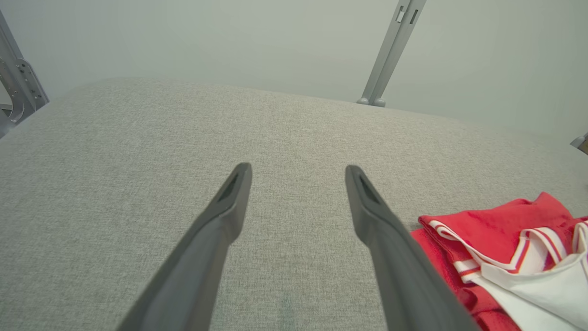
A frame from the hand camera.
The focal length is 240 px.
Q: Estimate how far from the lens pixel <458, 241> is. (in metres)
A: 0.203 metres
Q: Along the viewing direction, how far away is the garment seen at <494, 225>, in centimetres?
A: 22.7 centimetres
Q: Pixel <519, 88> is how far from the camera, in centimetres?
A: 72.3 centimetres
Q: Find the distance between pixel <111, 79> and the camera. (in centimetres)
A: 36.0 centimetres
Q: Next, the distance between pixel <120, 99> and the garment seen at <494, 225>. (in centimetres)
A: 46.9 centimetres
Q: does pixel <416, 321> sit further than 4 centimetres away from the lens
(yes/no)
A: yes
